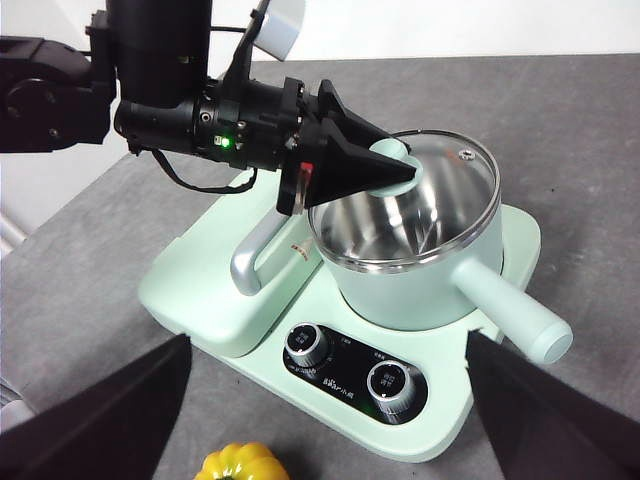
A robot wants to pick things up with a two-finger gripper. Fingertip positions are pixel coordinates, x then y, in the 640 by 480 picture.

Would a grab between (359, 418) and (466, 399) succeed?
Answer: No

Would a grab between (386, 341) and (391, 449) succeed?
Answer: No

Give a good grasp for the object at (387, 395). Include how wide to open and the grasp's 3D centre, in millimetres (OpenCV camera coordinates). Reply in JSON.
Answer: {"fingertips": [[346, 397], [447, 379]], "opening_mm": 78, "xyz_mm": [51, 113, 341]}

